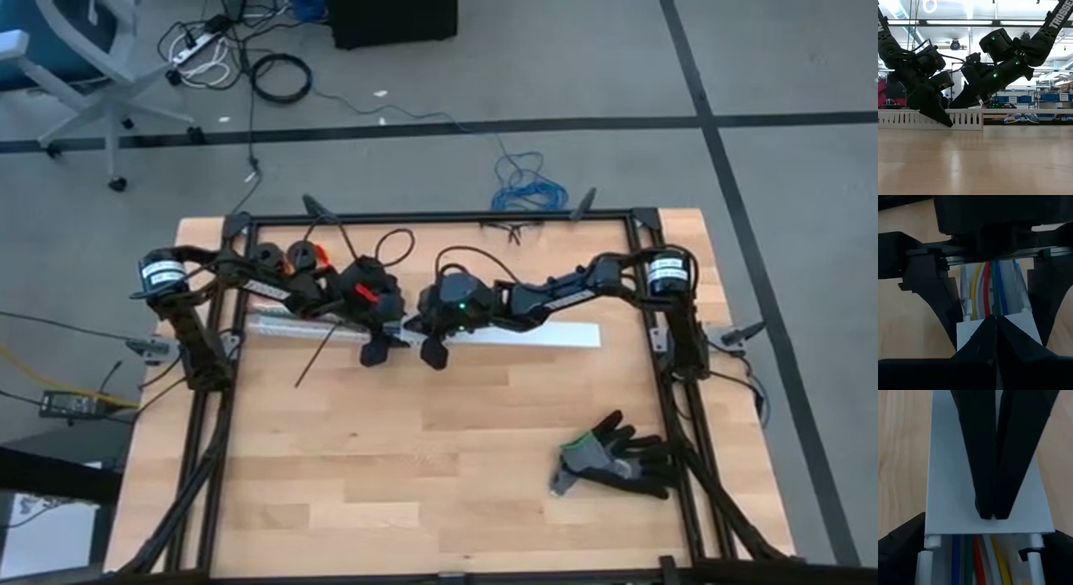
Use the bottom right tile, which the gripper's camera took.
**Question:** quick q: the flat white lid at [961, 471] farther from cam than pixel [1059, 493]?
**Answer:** no

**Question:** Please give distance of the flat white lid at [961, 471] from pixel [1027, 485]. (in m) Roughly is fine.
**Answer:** Around 0.03 m, point to point.

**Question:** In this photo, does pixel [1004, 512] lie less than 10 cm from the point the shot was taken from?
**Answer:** yes

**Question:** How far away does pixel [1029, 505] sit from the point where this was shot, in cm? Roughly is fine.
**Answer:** Maybe 8 cm.

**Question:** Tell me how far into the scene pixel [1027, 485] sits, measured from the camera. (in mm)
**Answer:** It's roughly 87 mm from the lens.

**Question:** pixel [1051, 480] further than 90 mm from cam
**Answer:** yes

